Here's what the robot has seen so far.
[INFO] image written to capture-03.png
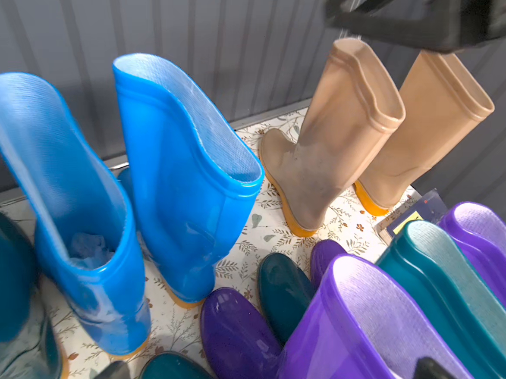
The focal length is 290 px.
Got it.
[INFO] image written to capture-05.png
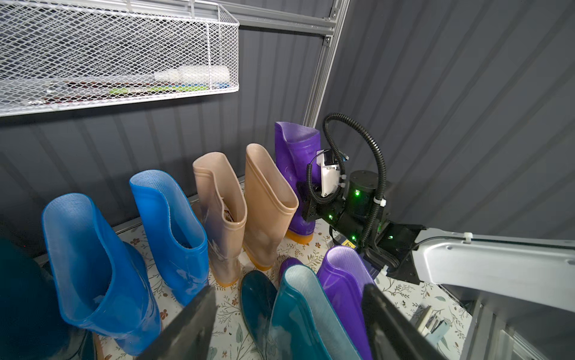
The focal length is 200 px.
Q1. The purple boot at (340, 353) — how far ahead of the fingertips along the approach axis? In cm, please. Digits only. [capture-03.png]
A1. 6

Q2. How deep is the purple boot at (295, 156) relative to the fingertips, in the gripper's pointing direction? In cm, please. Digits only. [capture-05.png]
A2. 32

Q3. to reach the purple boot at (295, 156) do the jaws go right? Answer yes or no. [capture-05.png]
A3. Yes

